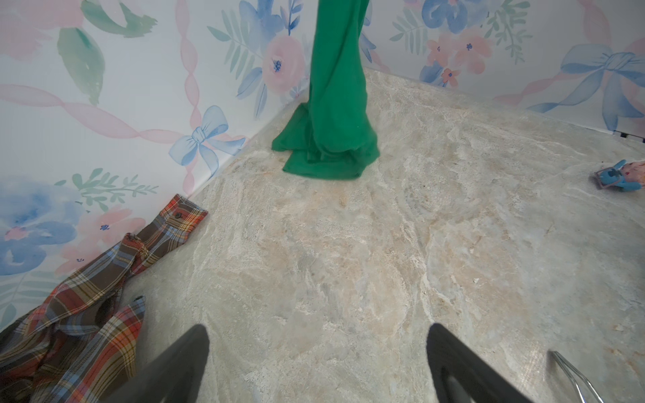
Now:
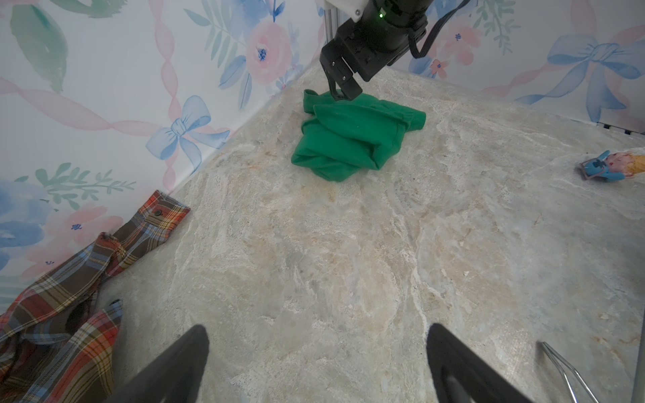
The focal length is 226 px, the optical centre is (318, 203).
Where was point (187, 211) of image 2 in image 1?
[205, 214]
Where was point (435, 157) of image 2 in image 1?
[445, 165]
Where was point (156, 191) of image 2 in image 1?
[176, 195]
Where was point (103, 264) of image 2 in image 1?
[129, 263]
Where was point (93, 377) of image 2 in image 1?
[120, 367]
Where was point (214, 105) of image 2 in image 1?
[231, 114]
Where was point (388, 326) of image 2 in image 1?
[397, 330]
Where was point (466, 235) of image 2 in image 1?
[476, 242]
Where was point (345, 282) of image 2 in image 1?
[355, 286]
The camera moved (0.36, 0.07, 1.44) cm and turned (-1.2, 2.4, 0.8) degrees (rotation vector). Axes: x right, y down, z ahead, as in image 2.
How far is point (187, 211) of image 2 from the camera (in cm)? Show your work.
Same point in image 1: (205, 214)
Lens distortion: small
Corrected for the turn = (205, 214) rotated by (1.2, -2.4, -0.8) degrees = (193, 211)
Disparity in x = 193 - 187 = 6 px, too small to triangulate
Depth by eye ≈ 44.4 cm
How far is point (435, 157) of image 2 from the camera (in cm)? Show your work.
Same point in image 1: (445, 165)
Lens distortion: small
Corrected for the turn = (445, 165) rotated by (1.2, -2.4, -0.8) degrees = (433, 159)
Disparity in x = 433 - 435 = -2 px, too small to triangulate
Depth by eye ≈ 43.1 cm
